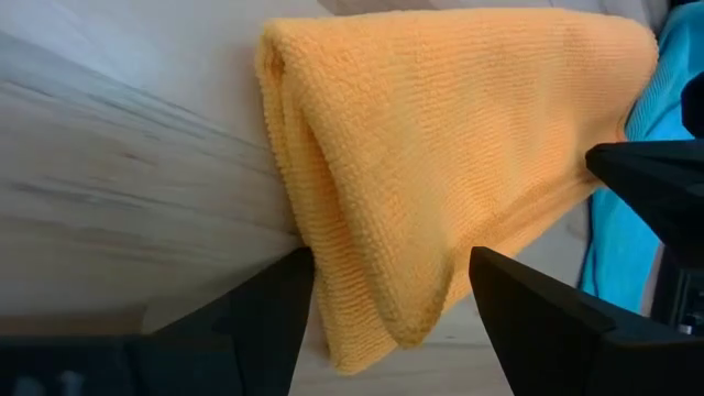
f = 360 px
**For the TCP to reach the yellow towel at 441,110, what translation is needed in the TCP frame?**
right 15 mm, then up 45 mm, then forward 8 mm

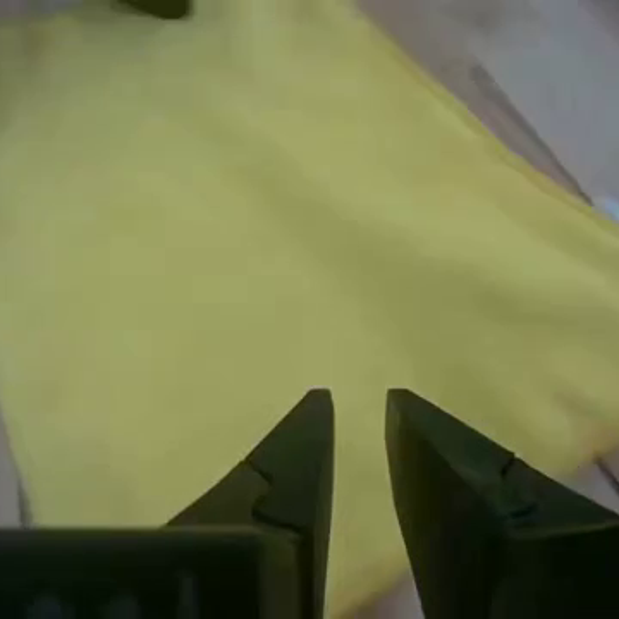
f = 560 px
**For the TCP to reach the yellow towel at 251,226, what translation is needed in the TCP frame?**
left 30 mm, then up 12 mm, then forward 110 mm

